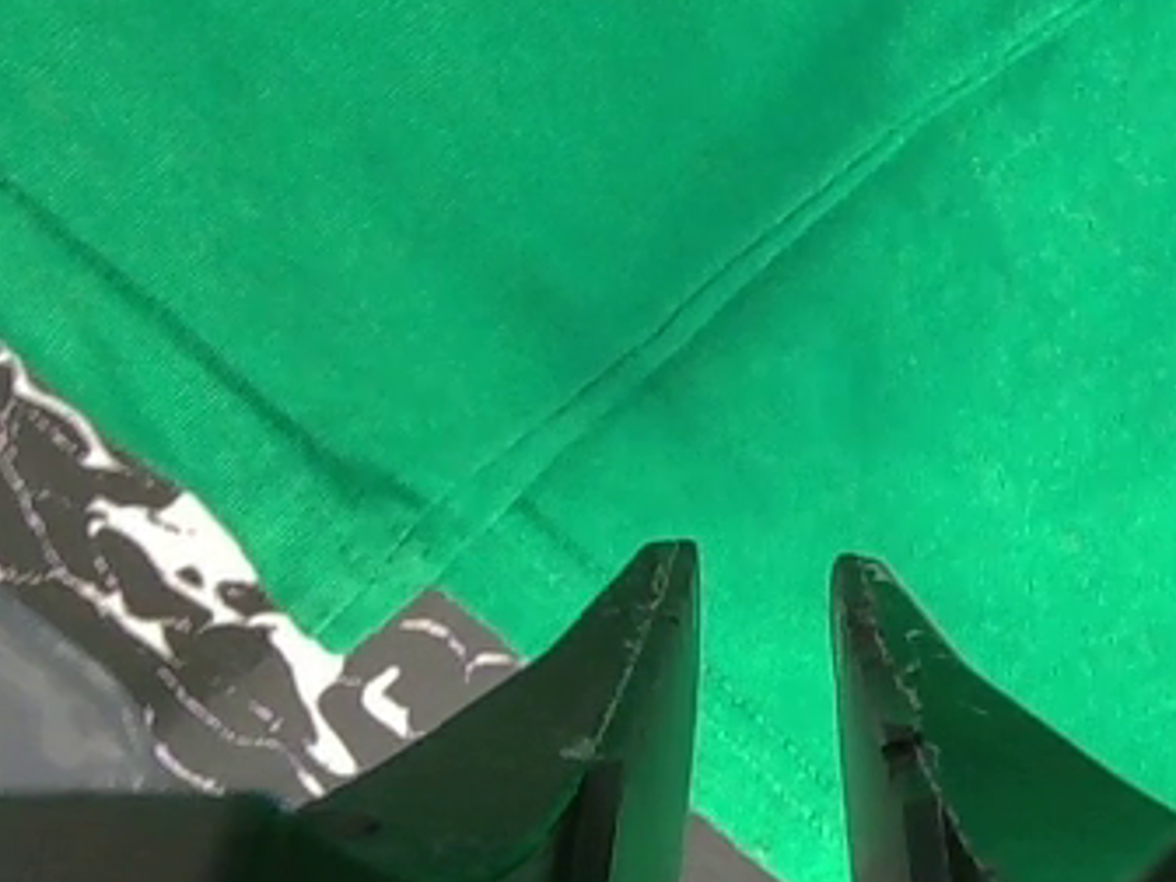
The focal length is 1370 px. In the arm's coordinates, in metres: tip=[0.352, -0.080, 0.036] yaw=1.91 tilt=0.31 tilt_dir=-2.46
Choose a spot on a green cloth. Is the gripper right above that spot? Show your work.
Green cloth: at (1170, 106)
Going straight down, the gripper lands at: (788, 455)
Error right in the image ≈ 0.039 m
Error up in the image ≈ 0.048 m
Image right, in the arm's axes = (cos(yaw), sin(yaw)) = (cos(1.91), sin(1.91)) = (-0.333, 0.943)
Image up, in the arm's axes = (-sin(yaw), cos(yaw)) = (-0.943, -0.333)
Move = error right · image right + error up · image up = 0.039 · (-0.333, 0.943) + 0.048 · (-0.943, -0.333) = (-0.058, 0.021) m
New position = tip + move = (0.352, -0.080) + (-0.058, 0.021) = (0.294, -0.059) m
Length of the move = √((-0.058)² + 0.021²) = 0.062 m
Lined up (within 0.02 m)? 0.062 ≥ 0.02, so no
